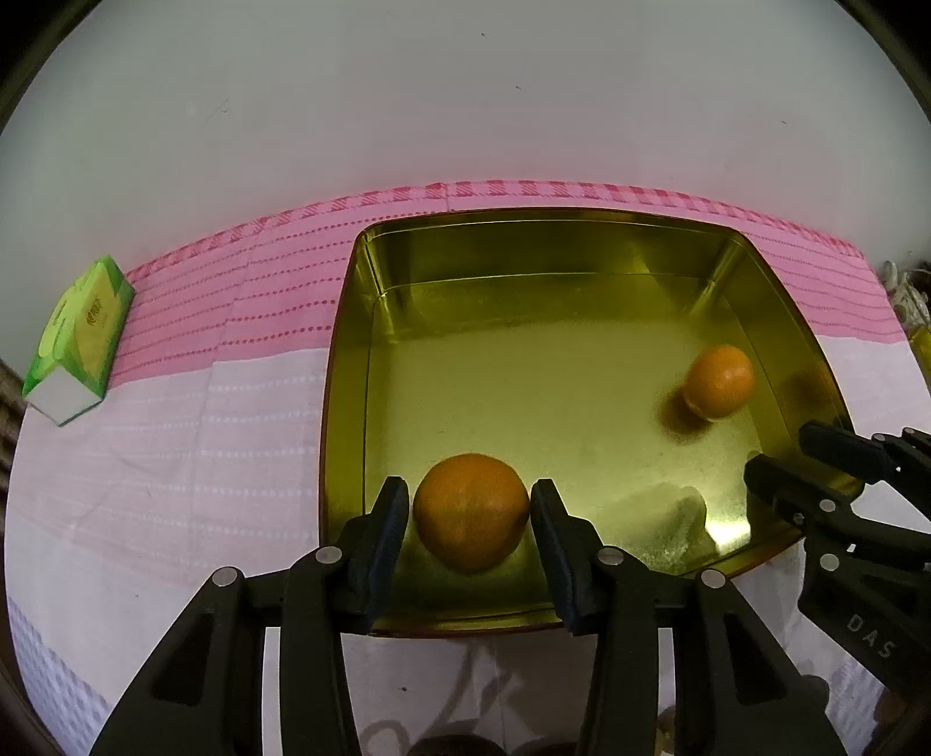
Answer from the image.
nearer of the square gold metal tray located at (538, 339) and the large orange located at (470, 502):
the large orange
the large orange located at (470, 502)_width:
4 centimeters
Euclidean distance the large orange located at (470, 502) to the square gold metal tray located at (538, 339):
10 centimeters
